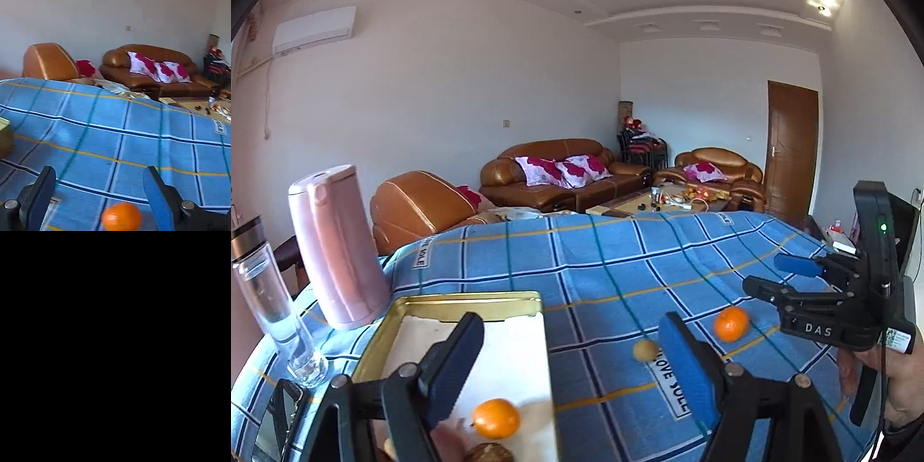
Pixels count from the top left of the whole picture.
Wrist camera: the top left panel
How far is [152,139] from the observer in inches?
14.14

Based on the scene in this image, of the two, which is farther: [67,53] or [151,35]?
[151,35]

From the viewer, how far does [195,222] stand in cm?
6.6

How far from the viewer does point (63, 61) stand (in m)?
1.279

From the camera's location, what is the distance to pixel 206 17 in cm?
338.6

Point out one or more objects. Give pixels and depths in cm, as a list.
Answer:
- loose orange [121,218]: 16.9 cm

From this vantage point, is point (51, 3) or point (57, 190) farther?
point (51, 3)

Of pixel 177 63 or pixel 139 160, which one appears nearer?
pixel 139 160

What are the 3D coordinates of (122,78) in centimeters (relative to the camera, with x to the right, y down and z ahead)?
(9.1, -46.9, 220.6)

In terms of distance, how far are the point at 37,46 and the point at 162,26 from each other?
98.96 inches

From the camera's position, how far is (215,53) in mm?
3380

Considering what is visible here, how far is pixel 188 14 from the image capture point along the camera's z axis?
3.125 metres

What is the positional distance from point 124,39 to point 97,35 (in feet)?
1.572

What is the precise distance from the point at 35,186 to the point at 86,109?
0.319m

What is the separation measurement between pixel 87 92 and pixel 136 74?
196.7 centimetres

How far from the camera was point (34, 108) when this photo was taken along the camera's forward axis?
40.0 centimetres

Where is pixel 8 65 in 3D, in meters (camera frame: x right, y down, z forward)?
(-1.487, -0.736, 2.075)

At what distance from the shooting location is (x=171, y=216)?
0.240 feet
